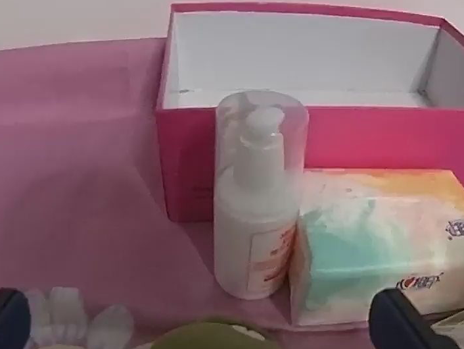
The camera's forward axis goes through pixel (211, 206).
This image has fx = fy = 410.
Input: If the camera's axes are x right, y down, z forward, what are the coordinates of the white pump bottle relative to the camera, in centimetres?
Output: (2.8, 1.9, 19.2)
